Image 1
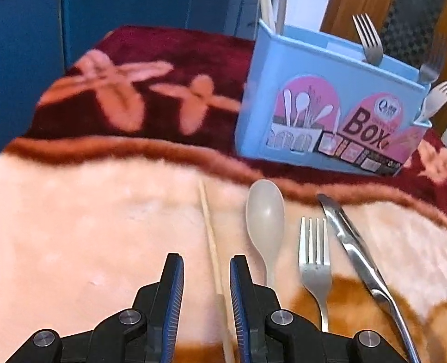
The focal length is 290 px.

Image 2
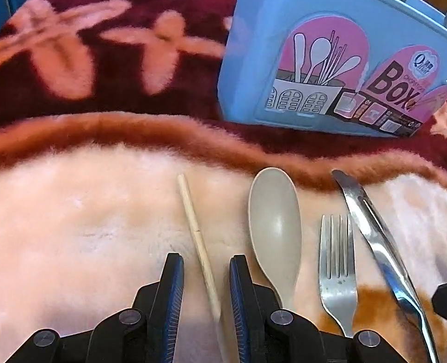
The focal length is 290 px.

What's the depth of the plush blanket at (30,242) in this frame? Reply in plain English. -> Roughly 109 mm.
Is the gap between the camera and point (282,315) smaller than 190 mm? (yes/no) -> yes
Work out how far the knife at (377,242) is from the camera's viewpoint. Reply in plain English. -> About 149 mm.
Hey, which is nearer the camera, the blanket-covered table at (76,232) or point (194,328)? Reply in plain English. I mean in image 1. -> It's point (194,328).
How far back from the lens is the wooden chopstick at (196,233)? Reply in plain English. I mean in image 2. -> It's 129 mm away.
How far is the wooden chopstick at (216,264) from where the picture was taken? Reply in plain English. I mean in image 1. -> Approximately 166 mm.
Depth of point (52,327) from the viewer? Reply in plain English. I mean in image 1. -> Its depth is about 118 mm.
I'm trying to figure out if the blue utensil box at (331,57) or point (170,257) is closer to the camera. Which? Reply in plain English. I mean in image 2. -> Going with point (170,257).
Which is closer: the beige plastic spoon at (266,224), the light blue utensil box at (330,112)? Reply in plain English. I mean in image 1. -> I'd say the beige plastic spoon.
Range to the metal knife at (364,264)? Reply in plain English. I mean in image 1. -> 181 mm, roughly.
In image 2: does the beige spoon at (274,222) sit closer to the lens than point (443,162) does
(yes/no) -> yes
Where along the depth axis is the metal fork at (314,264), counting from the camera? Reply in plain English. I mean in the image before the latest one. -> The metal fork at (314,264) sits about 178 mm away.
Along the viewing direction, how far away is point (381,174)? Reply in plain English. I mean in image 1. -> Roughly 269 mm from the viewpoint.
